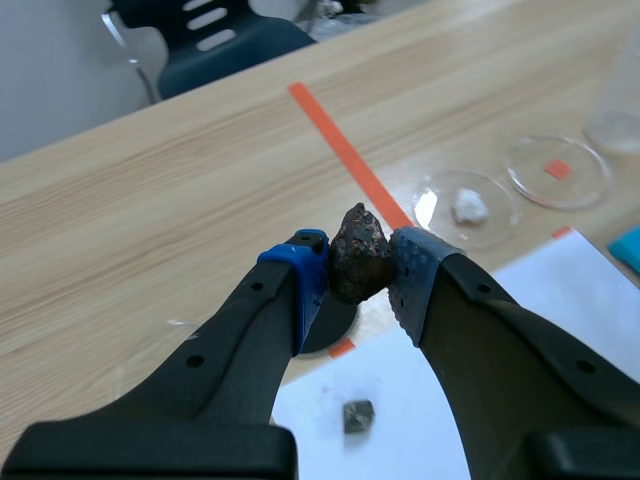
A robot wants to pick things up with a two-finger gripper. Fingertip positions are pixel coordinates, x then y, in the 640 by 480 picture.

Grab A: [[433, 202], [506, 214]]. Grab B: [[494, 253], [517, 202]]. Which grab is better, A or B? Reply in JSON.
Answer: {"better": "A", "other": "misses"}

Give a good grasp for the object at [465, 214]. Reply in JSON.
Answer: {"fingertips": [[442, 200], [498, 218]]}

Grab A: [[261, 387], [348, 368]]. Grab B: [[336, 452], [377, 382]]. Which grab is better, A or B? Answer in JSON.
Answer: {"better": "B", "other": "misses"}

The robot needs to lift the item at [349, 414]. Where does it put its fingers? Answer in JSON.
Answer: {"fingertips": [[350, 389], [367, 448]]}

